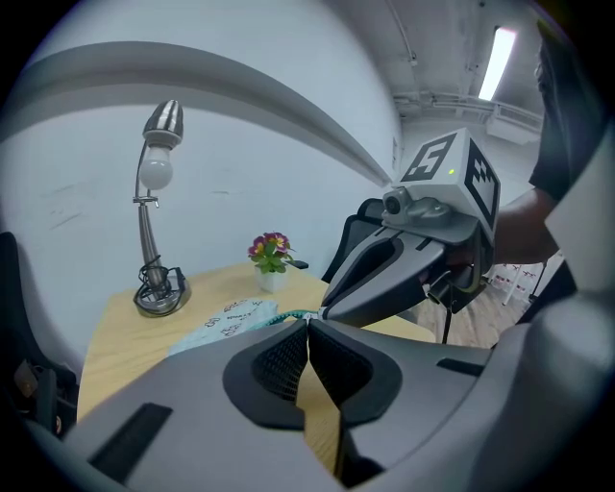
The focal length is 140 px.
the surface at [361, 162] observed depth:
1416 millimetres.
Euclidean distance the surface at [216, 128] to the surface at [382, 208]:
966 millimetres.
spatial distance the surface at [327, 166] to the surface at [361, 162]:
692 millimetres.
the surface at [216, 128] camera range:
432 millimetres.
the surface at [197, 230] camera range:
505 millimetres.
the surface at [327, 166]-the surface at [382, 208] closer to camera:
The surface at [382, 208].
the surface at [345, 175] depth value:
1226 millimetres.
